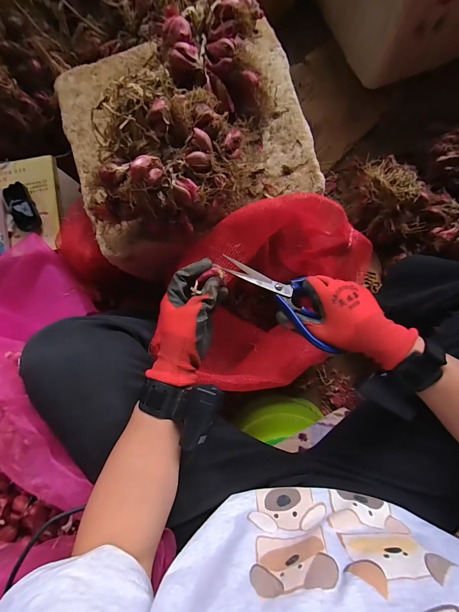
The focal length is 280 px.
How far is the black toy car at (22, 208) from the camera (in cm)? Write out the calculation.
Opposite edges: (12, 183), (38, 234)
Physical size ≈ 13.2 cm
Apparent size = √((38 - 12)² + (234 - 183)²) = 57 px
Depth = focal length · physical size / apparent size = 280 · 13.2 / 57 = 64.8 cm
